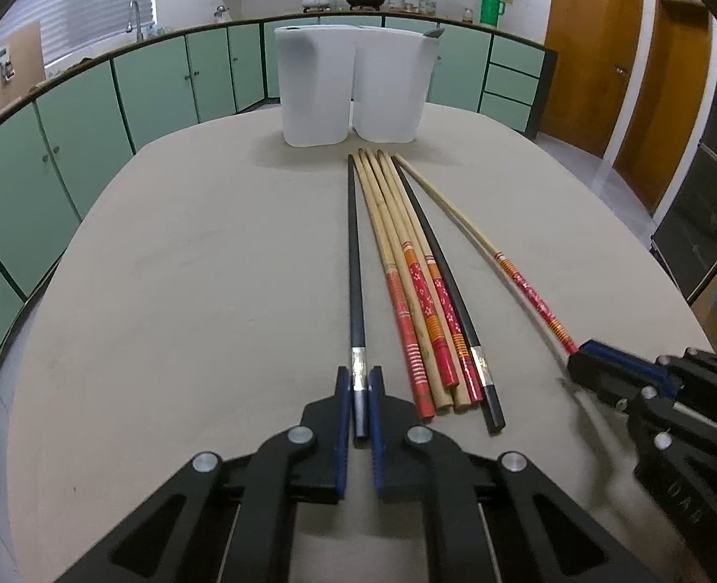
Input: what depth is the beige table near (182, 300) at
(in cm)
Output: Roughly 14.8 centimeters from the viewpoint.
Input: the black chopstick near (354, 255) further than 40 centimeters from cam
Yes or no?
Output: no
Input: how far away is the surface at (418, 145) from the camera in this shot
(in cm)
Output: It's 28.6 centimeters away.
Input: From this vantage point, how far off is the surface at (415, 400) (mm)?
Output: Its depth is about 118 millimeters.
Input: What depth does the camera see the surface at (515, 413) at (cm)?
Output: Somewhere near 11.4 centimeters.
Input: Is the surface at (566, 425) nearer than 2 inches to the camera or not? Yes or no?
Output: no
